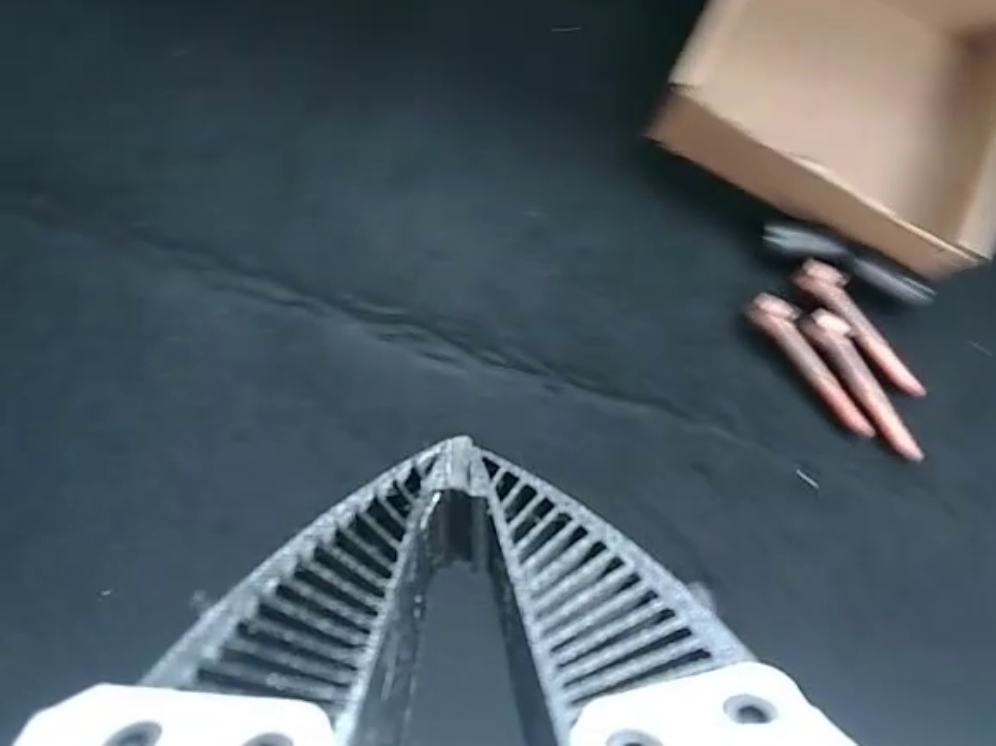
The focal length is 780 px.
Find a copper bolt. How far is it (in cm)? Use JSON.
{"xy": [771, 316], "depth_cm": 35.1}
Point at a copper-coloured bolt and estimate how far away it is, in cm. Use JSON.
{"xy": [824, 326], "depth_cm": 35.0}
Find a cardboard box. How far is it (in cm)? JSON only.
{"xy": [867, 92], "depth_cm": 37.9}
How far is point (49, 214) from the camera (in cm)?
30.0
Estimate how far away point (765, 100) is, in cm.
36.4
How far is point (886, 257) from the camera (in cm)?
36.1
